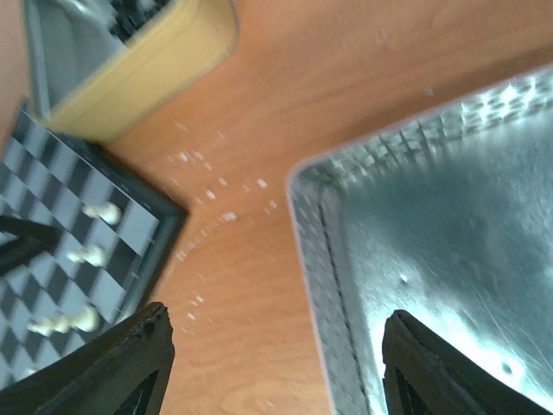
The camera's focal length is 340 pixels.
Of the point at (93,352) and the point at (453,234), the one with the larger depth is the point at (453,234).
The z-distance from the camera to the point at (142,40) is 8.8 inches.
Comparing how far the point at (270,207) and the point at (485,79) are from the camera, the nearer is the point at (485,79).
